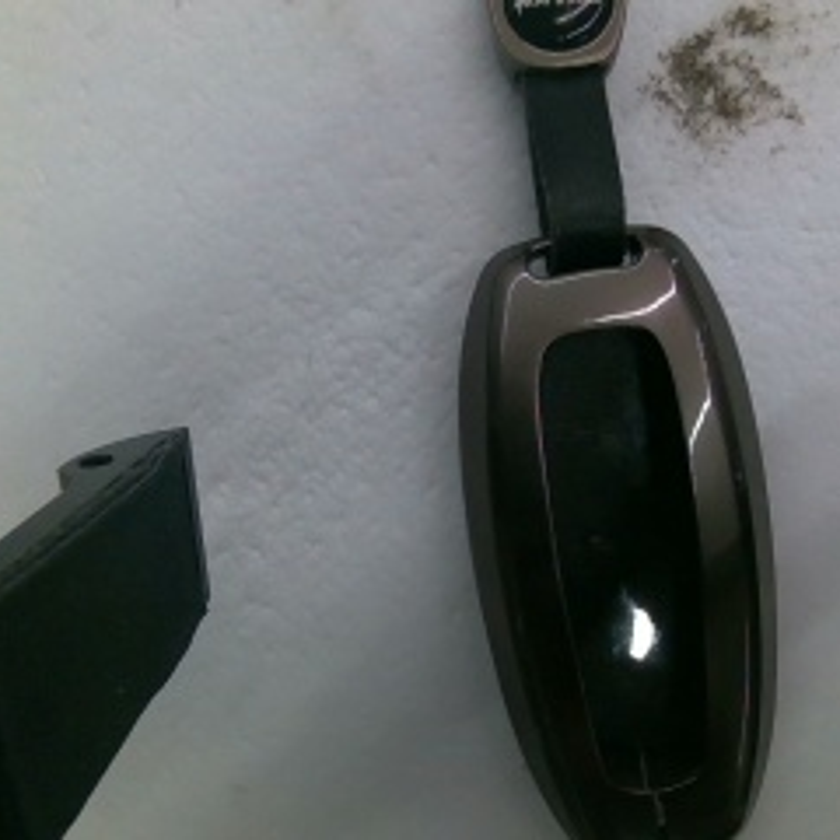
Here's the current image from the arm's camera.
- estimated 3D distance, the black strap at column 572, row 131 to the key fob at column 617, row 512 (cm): 5.5
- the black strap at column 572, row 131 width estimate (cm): 1.2
